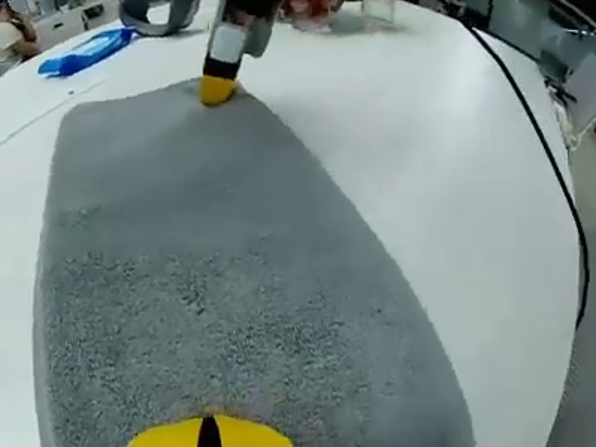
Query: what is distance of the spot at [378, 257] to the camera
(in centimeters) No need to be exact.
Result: About 16 centimeters.
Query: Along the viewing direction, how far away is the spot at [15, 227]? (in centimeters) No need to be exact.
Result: About 17 centimeters.
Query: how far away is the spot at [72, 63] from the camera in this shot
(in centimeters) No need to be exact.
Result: About 39 centimeters.
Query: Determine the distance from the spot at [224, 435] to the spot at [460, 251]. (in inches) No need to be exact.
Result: About 7 inches.
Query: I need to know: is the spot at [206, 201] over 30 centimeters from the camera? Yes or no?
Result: No.
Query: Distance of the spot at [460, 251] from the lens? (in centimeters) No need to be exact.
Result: About 19 centimeters.
